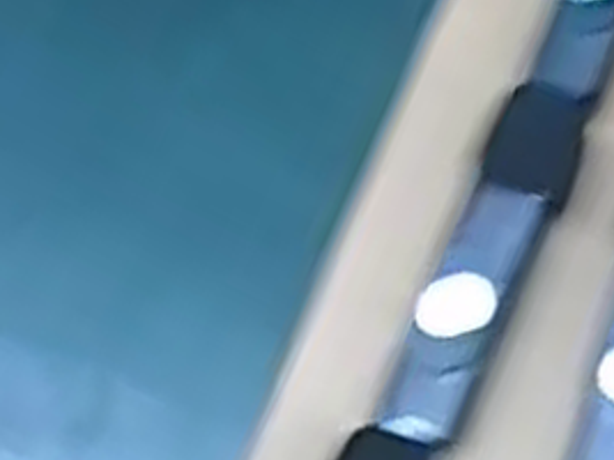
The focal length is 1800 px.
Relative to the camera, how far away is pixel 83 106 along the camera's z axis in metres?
0.34

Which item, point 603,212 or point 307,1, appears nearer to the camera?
point 603,212

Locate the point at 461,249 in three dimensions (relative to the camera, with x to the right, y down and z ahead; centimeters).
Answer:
(2.6, 0.3, 30.8)

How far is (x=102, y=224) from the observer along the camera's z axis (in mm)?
332

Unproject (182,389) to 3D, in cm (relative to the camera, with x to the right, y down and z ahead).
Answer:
(-2.2, 2.8, 32.4)

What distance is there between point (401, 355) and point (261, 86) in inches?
2.61

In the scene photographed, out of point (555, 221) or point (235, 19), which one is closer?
point (555, 221)

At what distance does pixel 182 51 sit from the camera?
13.53 inches

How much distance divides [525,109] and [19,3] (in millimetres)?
99

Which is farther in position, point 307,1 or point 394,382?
point 307,1

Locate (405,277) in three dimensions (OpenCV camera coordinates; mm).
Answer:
(17, 8, 311)

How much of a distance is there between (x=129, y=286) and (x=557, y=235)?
7.7 cm

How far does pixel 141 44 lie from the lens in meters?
0.34

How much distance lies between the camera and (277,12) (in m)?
0.35

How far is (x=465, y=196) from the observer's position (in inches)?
12.27

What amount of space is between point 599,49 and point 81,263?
10.0cm

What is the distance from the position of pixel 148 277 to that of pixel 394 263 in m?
0.05

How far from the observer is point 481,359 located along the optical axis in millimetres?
305

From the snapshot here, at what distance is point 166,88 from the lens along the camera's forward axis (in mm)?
341

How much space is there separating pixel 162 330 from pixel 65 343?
17mm

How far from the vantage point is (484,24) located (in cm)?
32.4
